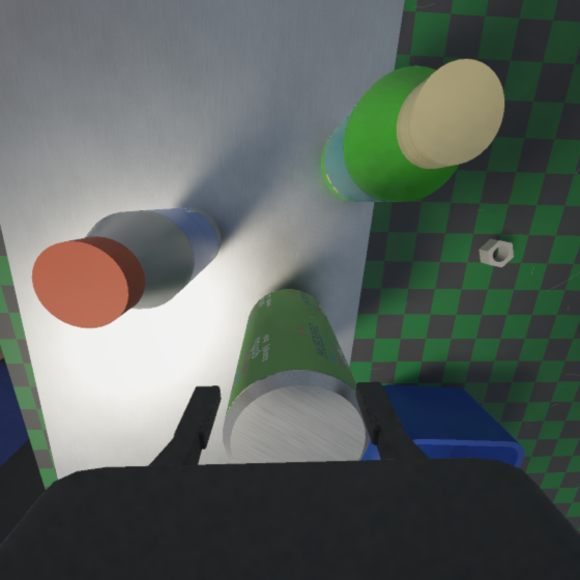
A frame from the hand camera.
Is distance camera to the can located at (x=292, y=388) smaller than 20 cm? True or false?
true
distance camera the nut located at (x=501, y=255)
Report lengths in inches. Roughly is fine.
9 in
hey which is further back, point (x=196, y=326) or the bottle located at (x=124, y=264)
point (x=196, y=326)
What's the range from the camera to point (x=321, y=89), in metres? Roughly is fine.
0.19 m
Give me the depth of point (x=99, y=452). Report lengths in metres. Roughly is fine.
0.27 m
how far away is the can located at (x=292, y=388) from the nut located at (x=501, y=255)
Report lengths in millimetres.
214 mm
